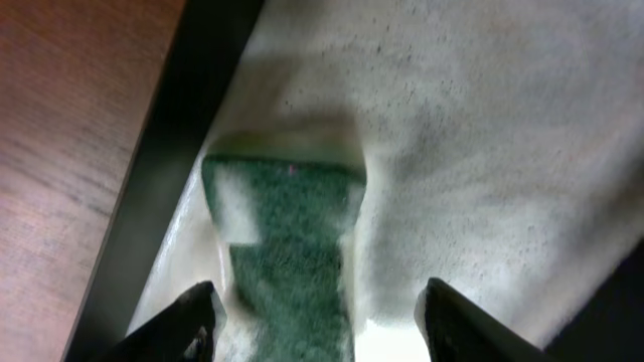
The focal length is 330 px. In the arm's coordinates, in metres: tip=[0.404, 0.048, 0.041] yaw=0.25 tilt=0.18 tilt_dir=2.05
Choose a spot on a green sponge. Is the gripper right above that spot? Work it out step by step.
Green sponge: pixel (287, 266)
Spot straight below the gripper: (322, 266)
Error right in the picture ~ -0.012 m
Error up in the picture ~ 0.001 m
Picture right, in the arm's axes = (cos(yaw), sin(yaw)) = (cos(0.25), sin(0.25)) = (0.969, 0.247)
Picture up, in the arm's axes = (-sin(yaw), cos(yaw)) = (-0.247, 0.969)
Move = error right * picture right + error up * picture up = -0.012 * (0.969, 0.247) + 0.001 * (-0.247, 0.969) = (-0.012, -0.002) m
Target = tip + move = (0.404, 0.048) + (-0.012, -0.002) = (0.392, 0.046) m
Distance to move = sqrt((-0.012)**2 + (-0.002)**2) = 0.012 m
Lined up (within 0.02 m)? 0.012 < 0.02, so yes
